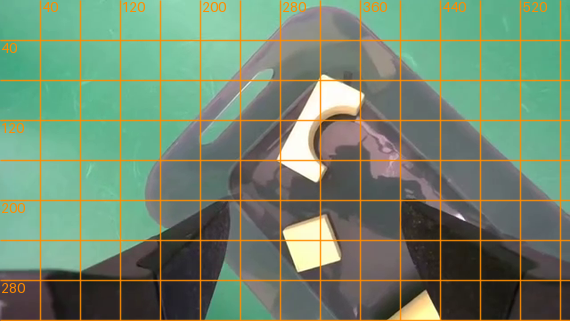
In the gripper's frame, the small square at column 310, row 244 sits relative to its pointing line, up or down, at 6 cm down.
